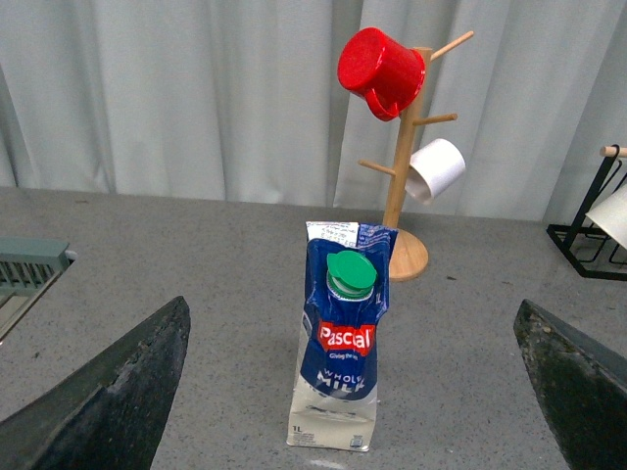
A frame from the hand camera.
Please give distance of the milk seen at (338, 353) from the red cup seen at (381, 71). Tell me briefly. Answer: Looks like 0.283m.
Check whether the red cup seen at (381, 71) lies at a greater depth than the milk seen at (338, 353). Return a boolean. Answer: true
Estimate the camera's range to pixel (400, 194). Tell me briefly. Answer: I'd estimate 0.533m.
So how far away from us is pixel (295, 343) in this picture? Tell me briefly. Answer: Pixel (295, 343) sits about 0.449m away.
